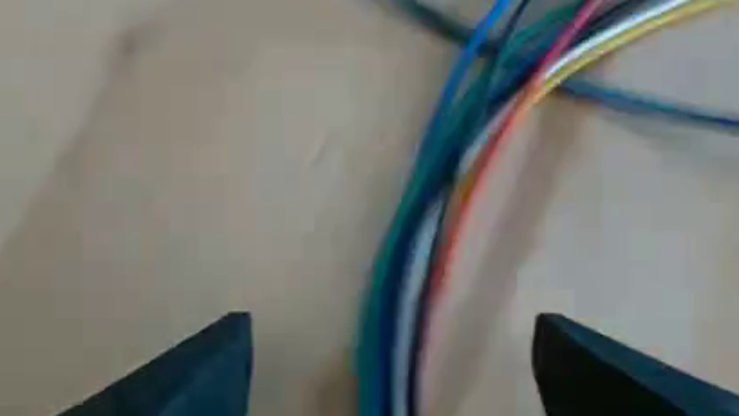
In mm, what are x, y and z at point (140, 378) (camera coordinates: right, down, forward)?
(-30, 22, 73)

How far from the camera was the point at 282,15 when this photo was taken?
13.4 cm

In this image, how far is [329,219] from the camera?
4.70 inches

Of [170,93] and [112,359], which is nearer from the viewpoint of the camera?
[112,359]

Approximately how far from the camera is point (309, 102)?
0.128m

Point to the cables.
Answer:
(443, 223)

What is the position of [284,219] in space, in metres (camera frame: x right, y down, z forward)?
(-0.017, 0.002, 0.118)

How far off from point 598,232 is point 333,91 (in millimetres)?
65

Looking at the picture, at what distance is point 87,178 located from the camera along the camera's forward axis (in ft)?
0.379

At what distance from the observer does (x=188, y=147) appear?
12.0cm

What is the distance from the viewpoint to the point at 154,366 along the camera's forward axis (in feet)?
0.253

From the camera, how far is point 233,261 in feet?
0.374

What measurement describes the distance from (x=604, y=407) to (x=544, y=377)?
19mm

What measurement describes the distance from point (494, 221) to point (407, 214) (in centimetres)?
1.8

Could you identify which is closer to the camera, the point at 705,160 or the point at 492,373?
the point at 492,373

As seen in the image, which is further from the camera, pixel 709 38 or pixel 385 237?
pixel 709 38

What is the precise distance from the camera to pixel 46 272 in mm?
107

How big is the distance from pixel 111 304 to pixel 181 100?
0.148 feet
